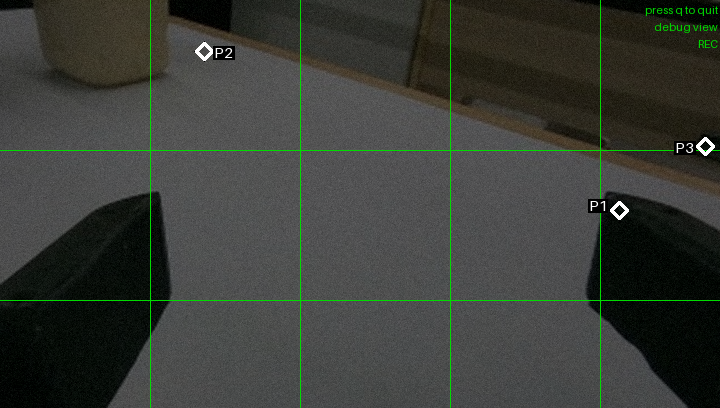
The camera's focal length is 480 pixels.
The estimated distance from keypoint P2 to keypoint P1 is 491 mm.
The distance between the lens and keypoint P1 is 93 mm.
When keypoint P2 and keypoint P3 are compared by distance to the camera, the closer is keypoint P2.
